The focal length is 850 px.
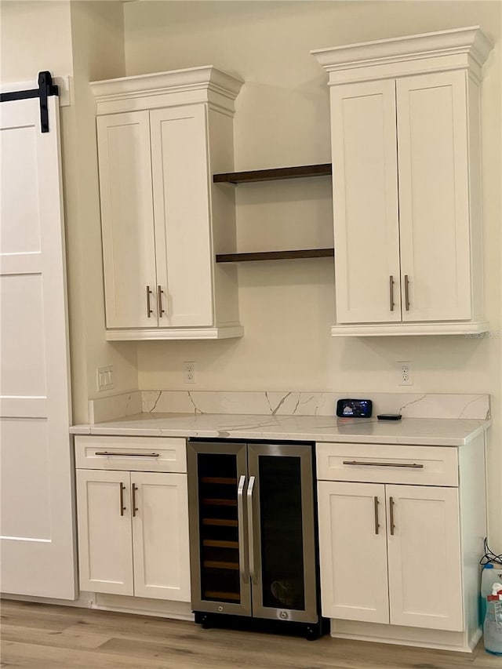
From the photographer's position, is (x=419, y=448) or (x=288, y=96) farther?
(x=288, y=96)

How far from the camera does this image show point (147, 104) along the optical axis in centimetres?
406

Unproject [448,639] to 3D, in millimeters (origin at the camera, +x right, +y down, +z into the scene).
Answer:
(799, 1236, 3451)

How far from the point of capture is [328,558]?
140 inches

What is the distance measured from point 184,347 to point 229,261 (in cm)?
62

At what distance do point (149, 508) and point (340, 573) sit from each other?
92 centimetres

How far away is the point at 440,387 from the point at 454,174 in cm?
98

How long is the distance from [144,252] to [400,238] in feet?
4.12

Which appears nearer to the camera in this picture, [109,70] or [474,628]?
[474,628]

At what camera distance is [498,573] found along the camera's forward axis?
11.9ft

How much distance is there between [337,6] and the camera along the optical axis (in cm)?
402

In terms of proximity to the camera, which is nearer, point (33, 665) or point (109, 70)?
point (33, 665)

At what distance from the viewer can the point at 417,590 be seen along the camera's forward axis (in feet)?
11.2

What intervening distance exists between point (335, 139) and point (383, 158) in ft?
0.75

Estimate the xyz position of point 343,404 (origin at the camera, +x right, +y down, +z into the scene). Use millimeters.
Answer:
(433, 328, 4004)

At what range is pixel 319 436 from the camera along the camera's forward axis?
3.55 metres

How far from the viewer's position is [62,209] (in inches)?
160

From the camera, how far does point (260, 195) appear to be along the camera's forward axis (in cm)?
421

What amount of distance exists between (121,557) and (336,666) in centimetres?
113

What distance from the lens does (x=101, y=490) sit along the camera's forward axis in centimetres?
398

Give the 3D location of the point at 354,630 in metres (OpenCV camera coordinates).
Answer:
(0.44, 1.25, 3.61)
